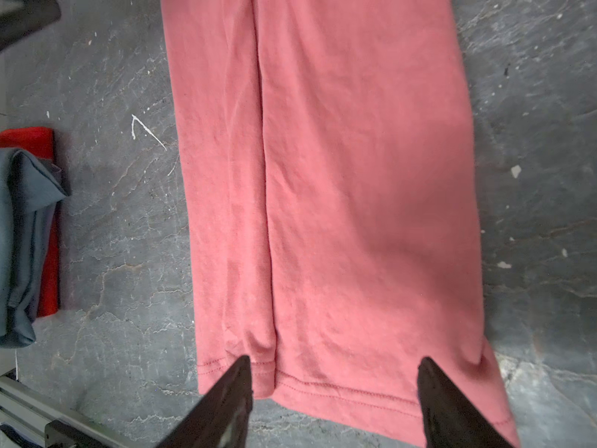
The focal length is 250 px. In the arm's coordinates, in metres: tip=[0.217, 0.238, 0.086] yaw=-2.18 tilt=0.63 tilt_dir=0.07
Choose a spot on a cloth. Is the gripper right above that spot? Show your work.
Cloth: at (322, 103)
Going straight down, the gripper lands at: (380, 309)
Error right in the image ≈ -0.037 m
Error up in the image ≈ 0.127 m
Image right, in the arm's axes = (cos(yaw), sin(yaw)) = (cos(-2.18), sin(-2.18)) = (-0.572, -0.820)
Image up, in the arm's axes = (-sin(yaw), cos(yaw)) = (0.820, -0.572)
Move = error right × image right + error up × image up = -0.037 × (-0.572, -0.820) + 0.127 × (0.820, -0.572) = (0.125, -0.042) m
Target = tip + move = (0.217, 0.238) + (0.125, -0.042) = (0.342, 0.196) m
Distance to move = √(0.125² + (-0.042)²) = 0.132 m
Lined up (within 0.02 m)? 0.132 ≥ 0.02, so no
